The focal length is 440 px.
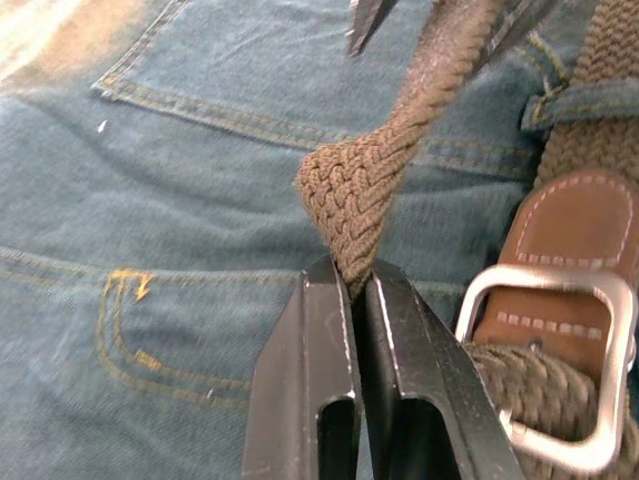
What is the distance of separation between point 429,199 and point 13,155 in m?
0.18

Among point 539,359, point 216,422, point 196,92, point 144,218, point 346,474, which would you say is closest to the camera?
point 346,474

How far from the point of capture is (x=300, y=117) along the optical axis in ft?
0.63

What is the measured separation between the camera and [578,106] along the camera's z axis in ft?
0.47

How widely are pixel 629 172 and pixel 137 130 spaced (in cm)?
18.9

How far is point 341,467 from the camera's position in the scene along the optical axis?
0.201 ft

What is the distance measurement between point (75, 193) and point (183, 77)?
7.7 cm

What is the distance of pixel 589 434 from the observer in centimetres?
9.4

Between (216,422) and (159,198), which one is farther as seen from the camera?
(159,198)

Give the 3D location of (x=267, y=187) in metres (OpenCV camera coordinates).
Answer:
(-0.021, -0.021, 0.174)

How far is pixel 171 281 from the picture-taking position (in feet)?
0.51

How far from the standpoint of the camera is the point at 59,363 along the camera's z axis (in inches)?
5.71

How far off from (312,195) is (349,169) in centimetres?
1.1

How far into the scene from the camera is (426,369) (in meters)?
0.06

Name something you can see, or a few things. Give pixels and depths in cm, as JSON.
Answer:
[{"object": "braided belt", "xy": [384, 176], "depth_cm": 8.1}, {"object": "buckle", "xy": [621, 354], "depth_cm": 9.8}]

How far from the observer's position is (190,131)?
0.19 metres

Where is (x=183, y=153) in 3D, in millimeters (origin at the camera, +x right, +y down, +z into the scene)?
(-59, -38, 188)

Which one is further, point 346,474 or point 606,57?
point 606,57
